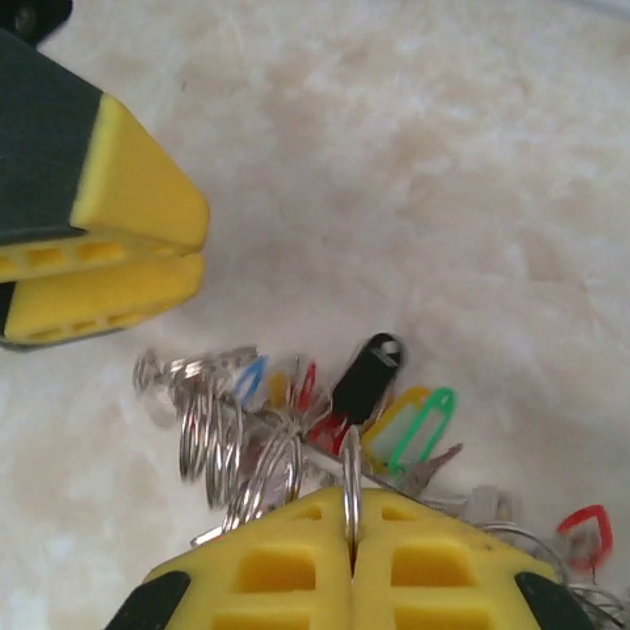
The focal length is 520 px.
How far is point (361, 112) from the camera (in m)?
0.38
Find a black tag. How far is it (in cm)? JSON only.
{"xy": [361, 387], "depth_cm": 25.3}
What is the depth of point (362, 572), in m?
0.06
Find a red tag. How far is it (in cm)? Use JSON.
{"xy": [580, 517], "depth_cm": 22.6}
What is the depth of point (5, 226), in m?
0.10
